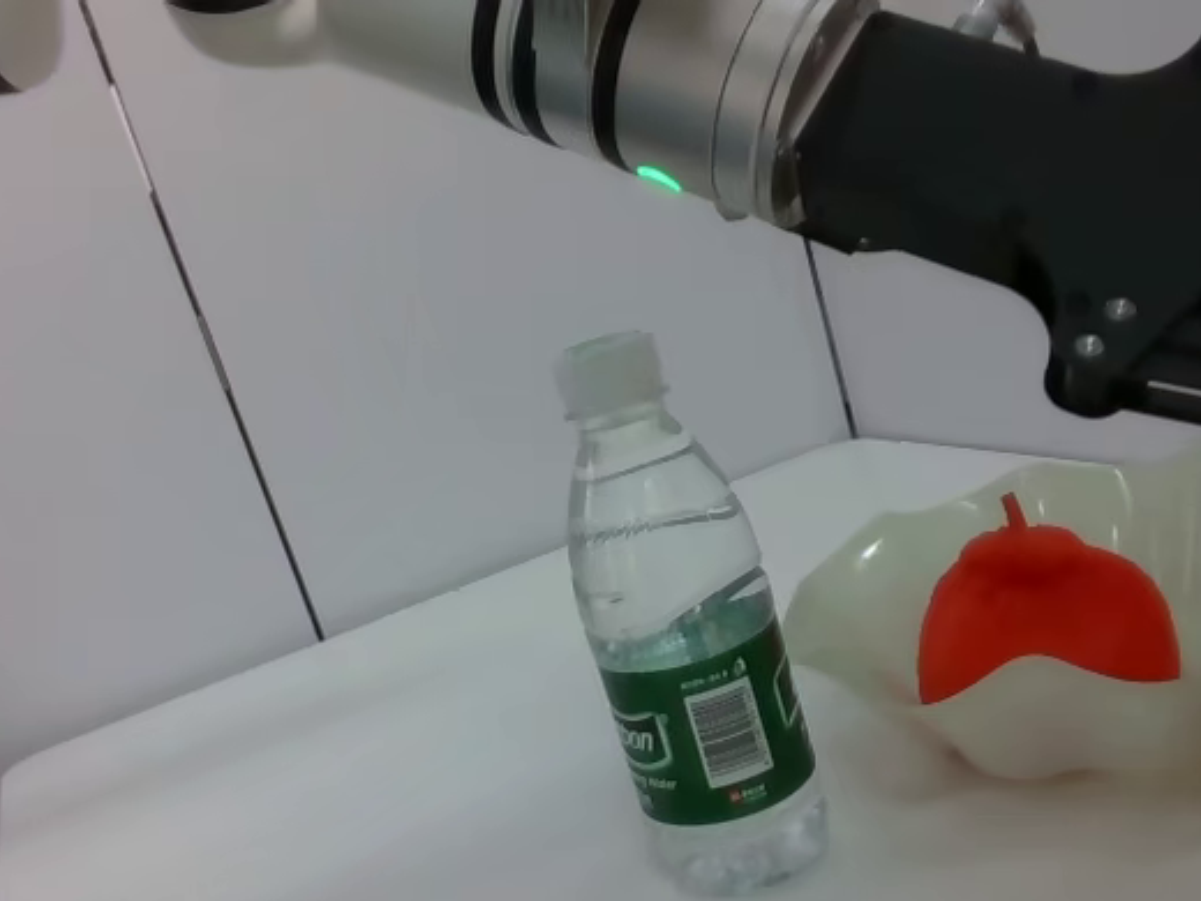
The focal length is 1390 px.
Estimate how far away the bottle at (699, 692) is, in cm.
43.3
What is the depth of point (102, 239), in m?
0.823
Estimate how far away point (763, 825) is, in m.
0.435
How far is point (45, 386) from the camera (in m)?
0.823
